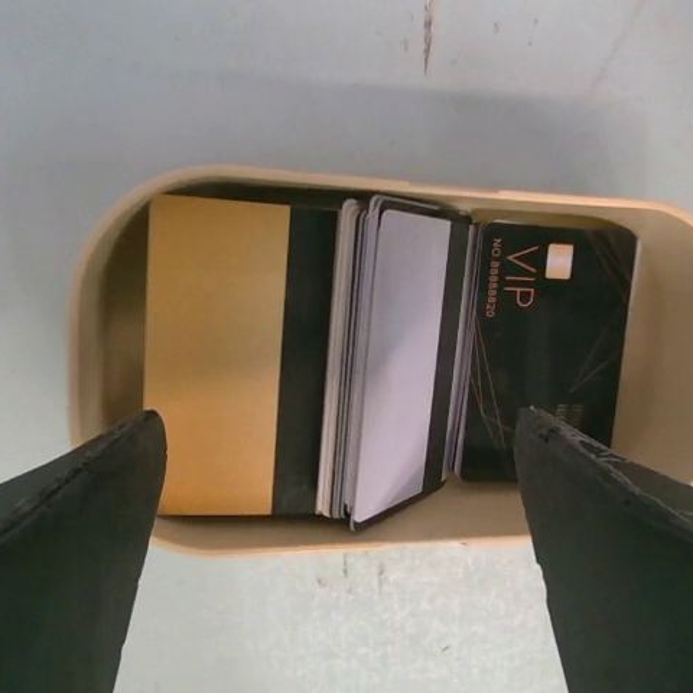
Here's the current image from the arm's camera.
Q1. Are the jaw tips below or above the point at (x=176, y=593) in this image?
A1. above

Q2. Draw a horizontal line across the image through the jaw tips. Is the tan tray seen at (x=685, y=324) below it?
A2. no

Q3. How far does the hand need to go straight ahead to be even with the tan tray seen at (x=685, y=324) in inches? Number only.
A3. 2.1

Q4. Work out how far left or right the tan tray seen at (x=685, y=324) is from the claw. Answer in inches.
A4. right by 4.4

